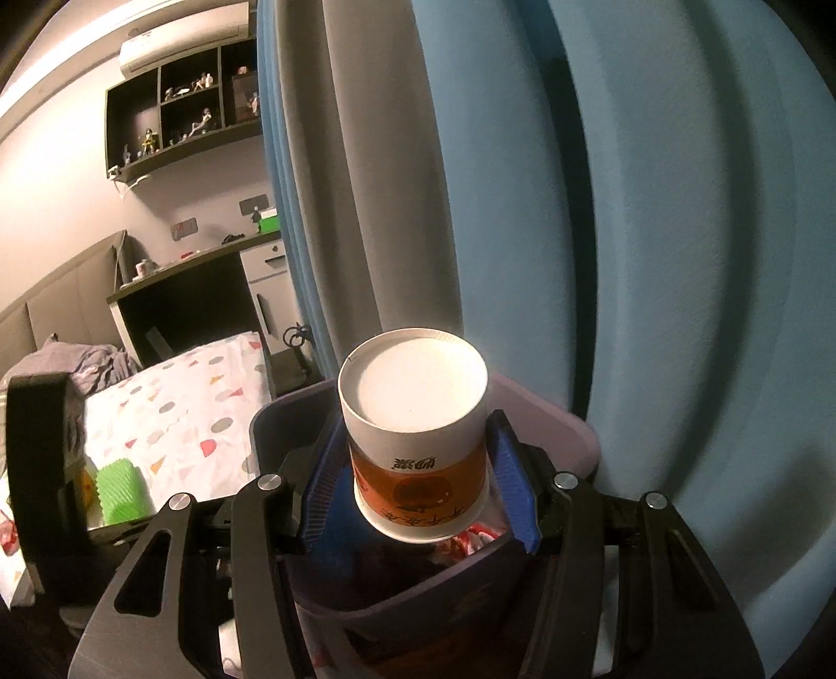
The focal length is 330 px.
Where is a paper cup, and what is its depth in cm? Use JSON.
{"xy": [413, 387], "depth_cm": 10.8}
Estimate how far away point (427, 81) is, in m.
0.24
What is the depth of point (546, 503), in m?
0.07
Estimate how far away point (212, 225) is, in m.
1.54
